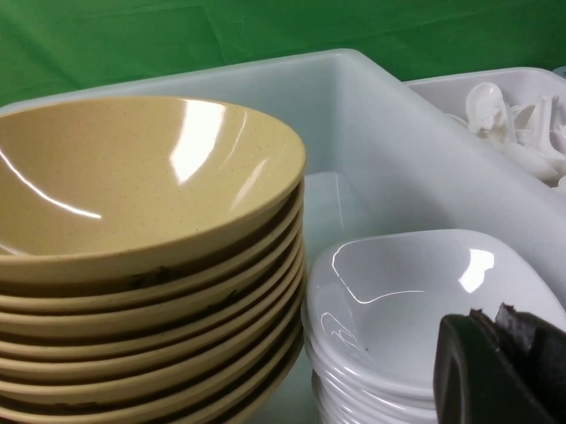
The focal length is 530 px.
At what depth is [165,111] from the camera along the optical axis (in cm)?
38.3

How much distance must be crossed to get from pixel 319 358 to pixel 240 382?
4.5cm

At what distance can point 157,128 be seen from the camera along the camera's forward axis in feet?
1.26

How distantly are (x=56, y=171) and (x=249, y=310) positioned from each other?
0.19 m

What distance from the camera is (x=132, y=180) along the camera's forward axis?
376 mm

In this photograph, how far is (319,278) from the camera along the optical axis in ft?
0.97

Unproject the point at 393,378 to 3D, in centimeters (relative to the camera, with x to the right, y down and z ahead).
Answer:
(4.8, 7.3, 23.2)

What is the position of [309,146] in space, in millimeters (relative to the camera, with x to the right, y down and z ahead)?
(31, -78, 633)

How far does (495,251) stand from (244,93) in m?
0.36

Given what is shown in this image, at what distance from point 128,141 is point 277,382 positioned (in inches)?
7.88

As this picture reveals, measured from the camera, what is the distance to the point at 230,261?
234 mm

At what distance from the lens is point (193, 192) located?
0.37m

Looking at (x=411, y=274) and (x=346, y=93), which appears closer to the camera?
(x=411, y=274)

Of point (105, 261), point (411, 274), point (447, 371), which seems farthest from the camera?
point (411, 274)

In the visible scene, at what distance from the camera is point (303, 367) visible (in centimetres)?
38.6

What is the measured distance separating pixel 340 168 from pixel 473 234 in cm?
34.5

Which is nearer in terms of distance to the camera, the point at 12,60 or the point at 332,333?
the point at 332,333

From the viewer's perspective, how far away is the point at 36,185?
0.35m

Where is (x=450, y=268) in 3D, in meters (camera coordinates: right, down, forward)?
(0.097, 0.033, 0.308)

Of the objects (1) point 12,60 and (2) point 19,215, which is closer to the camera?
(2) point 19,215

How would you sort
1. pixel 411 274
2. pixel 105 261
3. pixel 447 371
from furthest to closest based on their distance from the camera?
pixel 411 274 → pixel 105 261 → pixel 447 371

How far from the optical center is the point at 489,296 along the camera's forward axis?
29.1 centimetres

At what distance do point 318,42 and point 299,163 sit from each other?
0.40 meters
